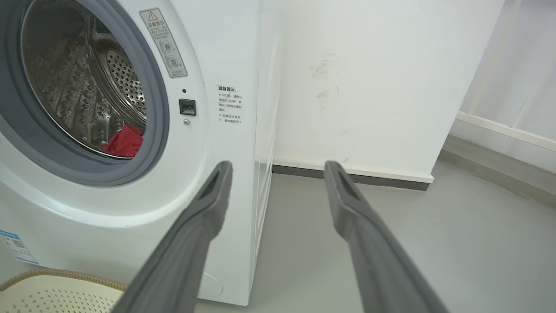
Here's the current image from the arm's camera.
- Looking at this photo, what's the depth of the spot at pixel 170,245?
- 0.068m
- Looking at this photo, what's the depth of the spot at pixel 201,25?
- 0.256m
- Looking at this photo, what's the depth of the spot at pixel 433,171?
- 1.170m
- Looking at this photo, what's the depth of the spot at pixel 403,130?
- 0.904m
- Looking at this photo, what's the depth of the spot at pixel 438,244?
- 0.776m
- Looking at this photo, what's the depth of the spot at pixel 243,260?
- 0.450m
